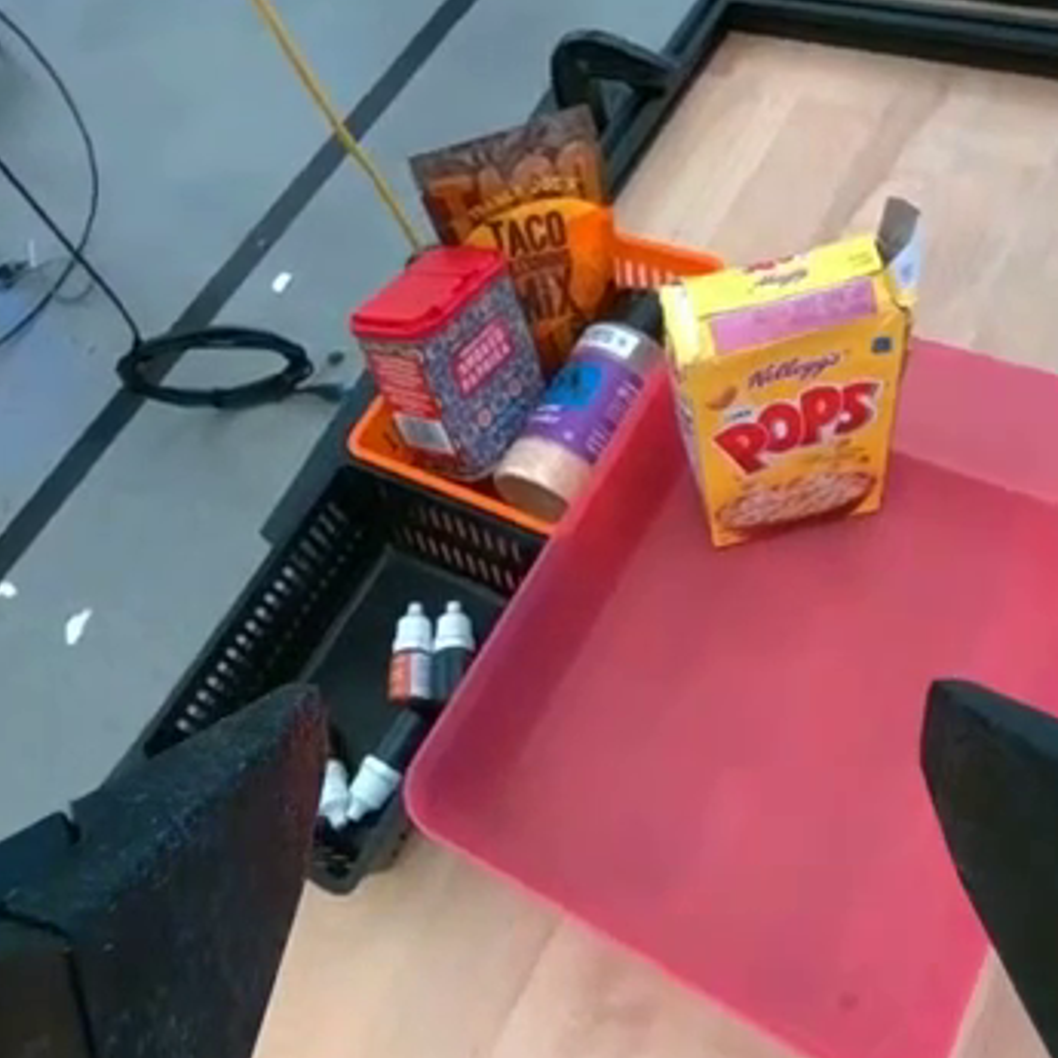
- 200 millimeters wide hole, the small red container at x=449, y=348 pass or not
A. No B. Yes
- B. Yes
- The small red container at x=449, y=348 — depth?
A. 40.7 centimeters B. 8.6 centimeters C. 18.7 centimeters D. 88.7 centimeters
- A. 40.7 centimeters
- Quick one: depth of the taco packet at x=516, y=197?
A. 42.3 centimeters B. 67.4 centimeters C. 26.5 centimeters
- A. 42.3 centimeters
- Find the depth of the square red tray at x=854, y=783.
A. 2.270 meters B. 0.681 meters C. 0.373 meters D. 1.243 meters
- C. 0.373 meters
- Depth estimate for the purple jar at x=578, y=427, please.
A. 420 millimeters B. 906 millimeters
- A. 420 millimeters
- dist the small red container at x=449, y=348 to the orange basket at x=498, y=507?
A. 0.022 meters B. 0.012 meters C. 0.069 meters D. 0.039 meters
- C. 0.069 meters
